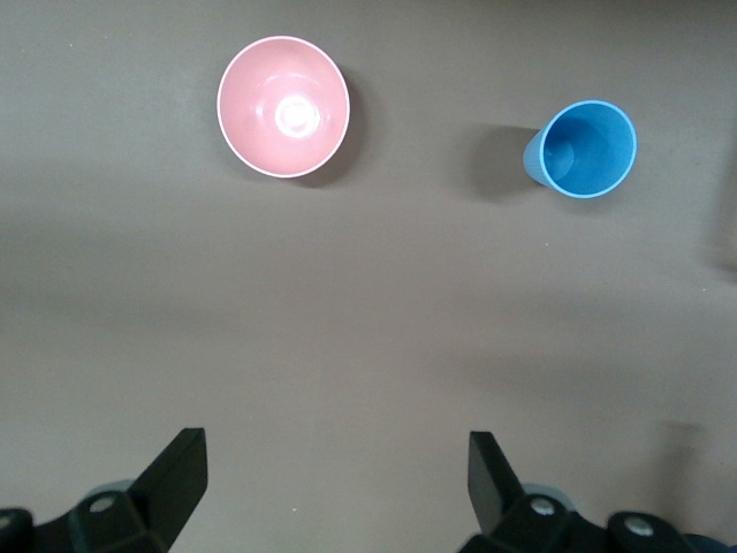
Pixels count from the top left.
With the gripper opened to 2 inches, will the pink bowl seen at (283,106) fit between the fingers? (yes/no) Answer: no
